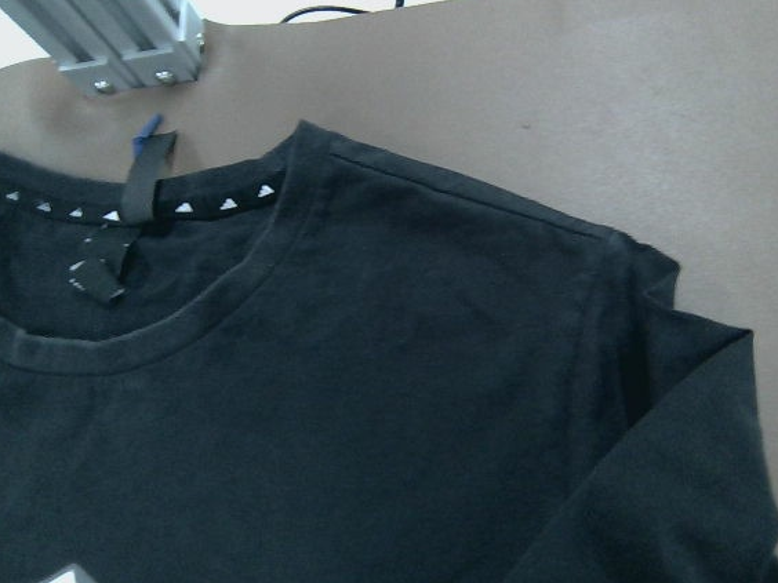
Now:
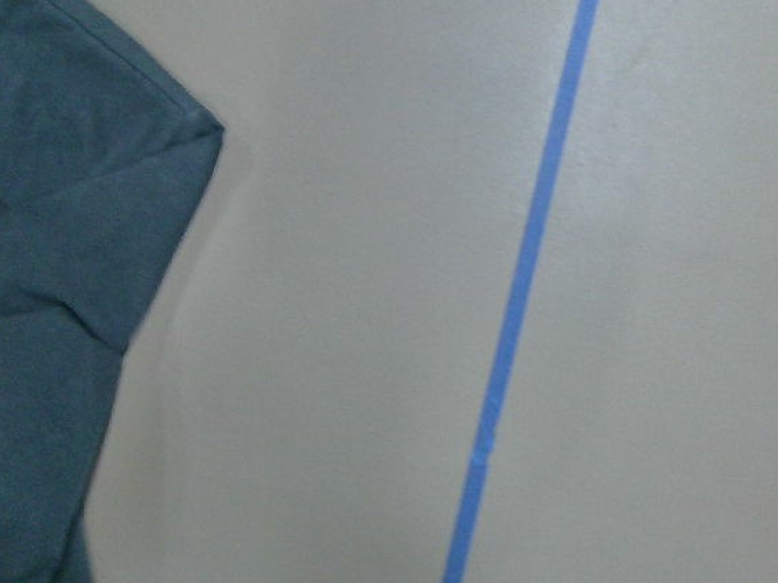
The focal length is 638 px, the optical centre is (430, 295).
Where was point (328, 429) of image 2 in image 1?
out of view
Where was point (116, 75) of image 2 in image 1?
[484, 230]
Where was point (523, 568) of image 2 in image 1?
out of view
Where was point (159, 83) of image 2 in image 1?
[546, 221]
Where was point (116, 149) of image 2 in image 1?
[519, 319]
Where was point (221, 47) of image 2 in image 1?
[591, 160]
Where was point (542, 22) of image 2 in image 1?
out of view
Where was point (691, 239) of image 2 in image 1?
out of view
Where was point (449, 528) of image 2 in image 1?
out of view
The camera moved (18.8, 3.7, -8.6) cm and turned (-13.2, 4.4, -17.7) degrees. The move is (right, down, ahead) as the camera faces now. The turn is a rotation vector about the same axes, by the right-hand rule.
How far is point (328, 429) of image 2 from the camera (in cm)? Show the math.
Same point in image 1: out of view, so can't triangulate
Depth by eye ≈ 32.4 cm
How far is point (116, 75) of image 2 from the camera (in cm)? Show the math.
Same point in image 1: (484, 230)
Lens distortion: small
Corrected for the turn = (484, 230) rotated by (13.2, -4.4, 17.7) degrees = (478, 91)
Disparity in x = 478 - 116 = 362 px
Pixels from centre = 478 - 430 = 48 px
Depth = (focal length · move right - pixels from centre · move ahead) / disparity = (638 · 18.8 - 48 · (-8.6)) / 362 = (11994.4 - (-412.8)) / 362 = 12407.2 / 362 = 34.3 cm
